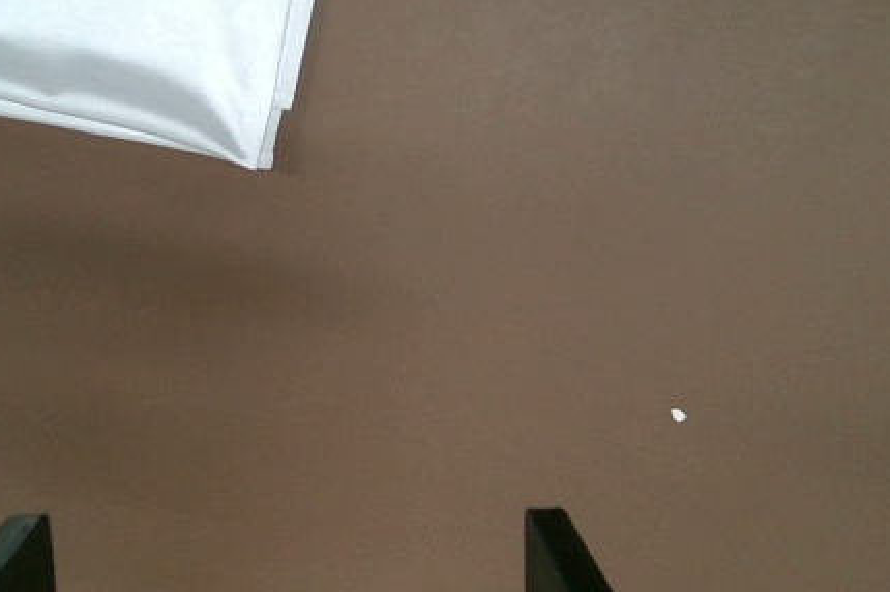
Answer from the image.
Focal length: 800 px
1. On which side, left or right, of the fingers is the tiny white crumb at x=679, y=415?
That's right.
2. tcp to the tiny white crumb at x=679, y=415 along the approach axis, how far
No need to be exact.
I'd say 343 mm.
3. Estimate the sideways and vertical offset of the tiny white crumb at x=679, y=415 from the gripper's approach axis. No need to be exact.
Move the gripper 233 mm to the right and 101 mm down.
